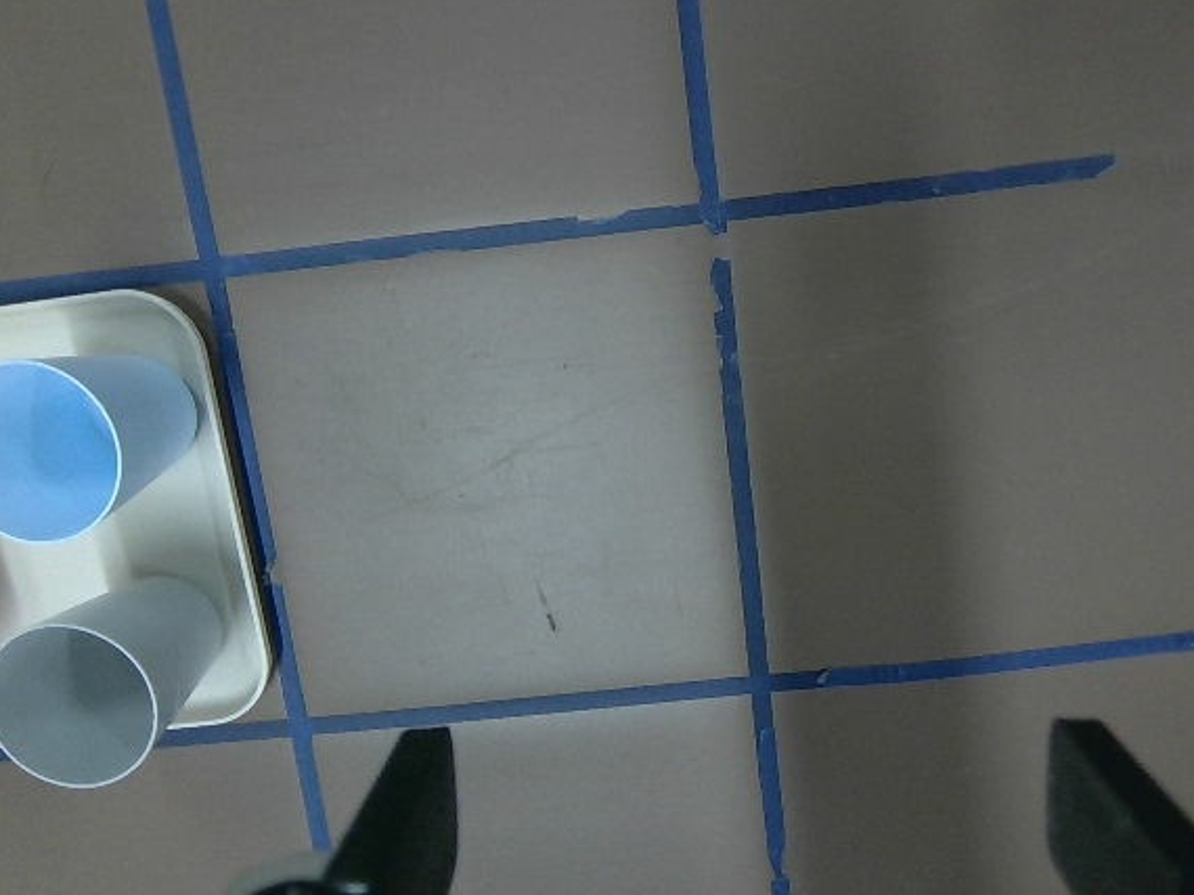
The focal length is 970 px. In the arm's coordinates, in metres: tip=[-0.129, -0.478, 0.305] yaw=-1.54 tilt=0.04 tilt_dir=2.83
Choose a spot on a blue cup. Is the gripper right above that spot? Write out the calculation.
Blue cup: pixel (80, 451)
Spot straight below the gripper: (708, 417)
Offset right in the picture ≈ -0.295 m
Offset up in the picture ≈ -0.007 m
Picture right, in the arm's axes = (cos(yaw), sin(yaw)) = (cos(-1.54), sin(-1.54)) = (0.031, -1.000)
Picture up, in the arm's axes = (-sin(yaw), cos(yaw)) = (1.000, 0.031)
Move = offset right · picture right + offset up · picture up = -0.295 · (0.031, -1.000) + (-0.007) · (1.000, 0.031) = (-0.016, 0.295) m
Target = tip + move = (-0.129, -0.478) + (-0.016, 0.295) = (-0.145, -0.183) m
Length of the move = √((-0.016)² + 0.295²) = 0.295 m
Lined up (within 0.02 m)? 0.295 ≥ 0.02, so no
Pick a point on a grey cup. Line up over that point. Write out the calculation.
Grey cup: pixel (89, 690)
Spot straight below the gripper: (708, 417)
Offset right in the picture ≈ -0.299 m
Offset up in the picture ≈ -0.122 m
Picture right, in the arm's axes = (cos(yaw), sin(yaw)) = (cos(-1.54), sin(-1.54)) = (0.031, -1.000)
Picture up, in the arm's axes = (-sin(yaw), cos(yaw)) = (1.000, 0.031)
Move = offset right · picture right + offset up · picture up = -0.299 · (0.031, -1.000) + (-0.122) · (1.000, 0.031) = (-0.131, 0.295) m
Target = tip + move = (-0.129, -0.478) + (-0.131, 0.295) = (-0.260, -0.183) m
Length of the move = √((-0.131)² + 0.295²) = 0.323 m
Lined up already (within 0.02 m)? 0.323 ≥ 0.02, so no
